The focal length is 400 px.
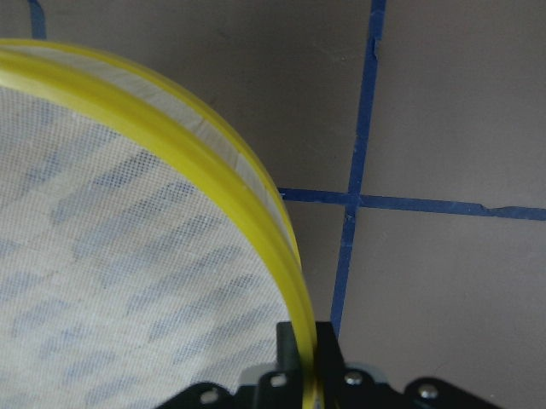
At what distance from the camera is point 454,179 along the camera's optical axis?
30.6cm

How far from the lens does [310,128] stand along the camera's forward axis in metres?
0.296

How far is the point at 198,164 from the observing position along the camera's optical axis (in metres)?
0.103

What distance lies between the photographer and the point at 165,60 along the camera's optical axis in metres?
0.284

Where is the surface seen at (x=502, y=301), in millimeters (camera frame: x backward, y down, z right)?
(-336, 82, 194)

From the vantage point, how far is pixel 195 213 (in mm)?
147

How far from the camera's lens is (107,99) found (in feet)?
0.323

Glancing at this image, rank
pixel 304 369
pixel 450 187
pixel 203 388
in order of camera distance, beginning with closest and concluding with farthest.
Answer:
pixel 203 388 < pixel 304 369 < pixel 450 187

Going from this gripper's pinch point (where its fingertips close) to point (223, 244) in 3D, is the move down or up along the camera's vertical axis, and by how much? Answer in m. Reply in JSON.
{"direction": "up", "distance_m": 0.042}

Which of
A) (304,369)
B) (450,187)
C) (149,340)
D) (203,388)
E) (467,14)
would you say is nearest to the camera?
(203,388)

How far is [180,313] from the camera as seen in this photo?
0.162m

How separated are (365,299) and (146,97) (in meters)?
0.280

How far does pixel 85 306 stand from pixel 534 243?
1.079 ft

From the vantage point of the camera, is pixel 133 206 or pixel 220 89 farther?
pixel 220 89

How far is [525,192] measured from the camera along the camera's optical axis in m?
0.308

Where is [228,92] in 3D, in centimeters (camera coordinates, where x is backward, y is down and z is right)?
(-29.0, -8.2, -3.4)

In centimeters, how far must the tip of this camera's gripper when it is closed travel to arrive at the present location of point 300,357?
2.6

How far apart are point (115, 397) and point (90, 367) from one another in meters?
0.018

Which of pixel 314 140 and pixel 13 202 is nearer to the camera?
pixel 13 202

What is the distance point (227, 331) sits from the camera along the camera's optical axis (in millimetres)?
164

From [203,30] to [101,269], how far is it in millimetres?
193

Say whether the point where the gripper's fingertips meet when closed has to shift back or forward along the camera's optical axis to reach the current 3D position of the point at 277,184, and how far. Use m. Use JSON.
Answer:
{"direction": "forward", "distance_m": 0.149}

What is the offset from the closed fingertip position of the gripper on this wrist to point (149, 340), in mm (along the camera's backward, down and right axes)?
(-5, -1, -64)

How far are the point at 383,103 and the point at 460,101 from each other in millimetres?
56

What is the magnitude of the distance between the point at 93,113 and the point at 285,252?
64 mm

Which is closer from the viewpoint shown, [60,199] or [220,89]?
[60,199]

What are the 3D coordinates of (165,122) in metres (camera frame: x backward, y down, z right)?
(-0.102, -0.021, -0.028)
